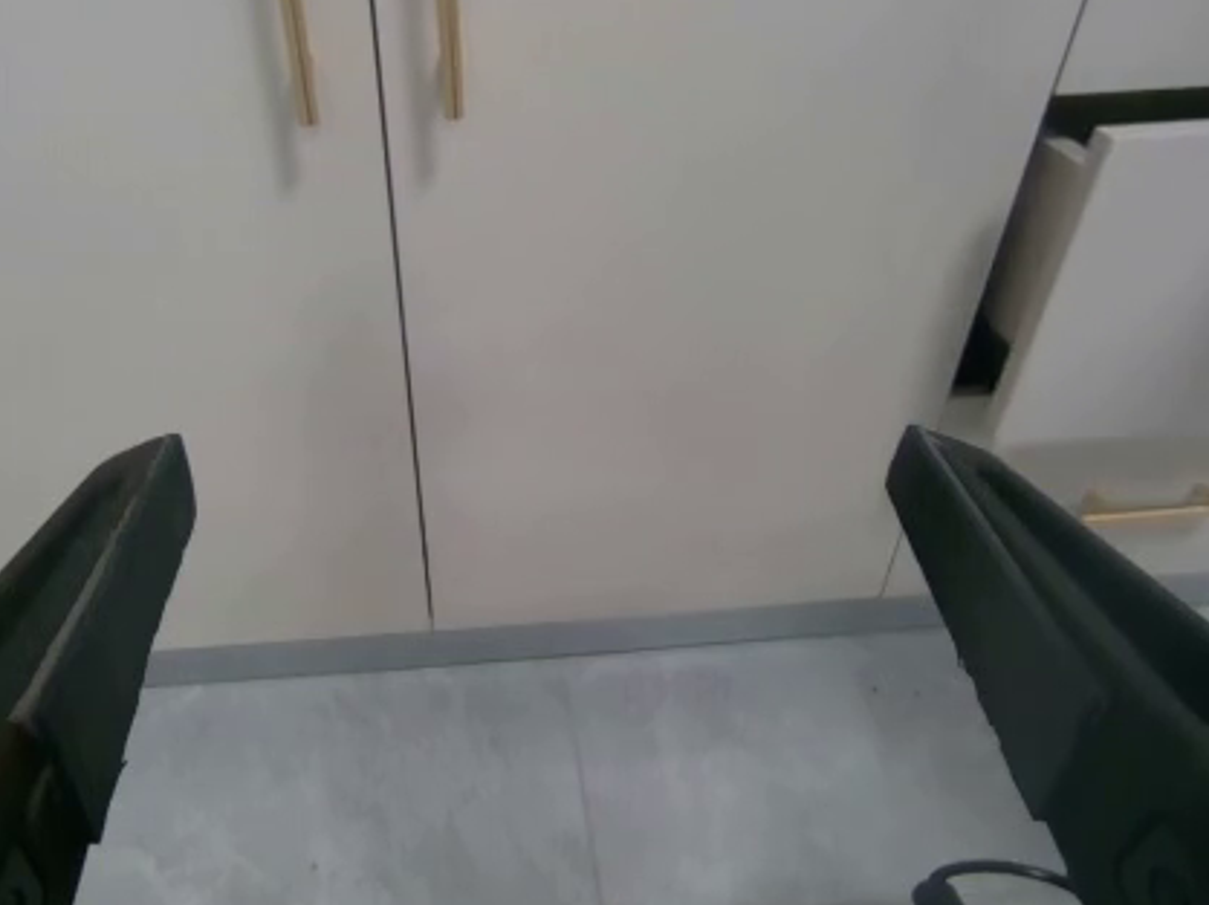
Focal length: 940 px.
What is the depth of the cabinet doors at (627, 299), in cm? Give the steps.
Real span ≈ 40.9 cm
Edge pixels: (406, 299), (976, 299)
Apparent span = 976 − 406 = 570 px
Depth = focal length × real span ÷ apparent span = 940 × 40.9 ÷ 570 = 67.4 cm
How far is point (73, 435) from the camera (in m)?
0.670
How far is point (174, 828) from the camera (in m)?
0.838
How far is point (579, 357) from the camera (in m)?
0.675
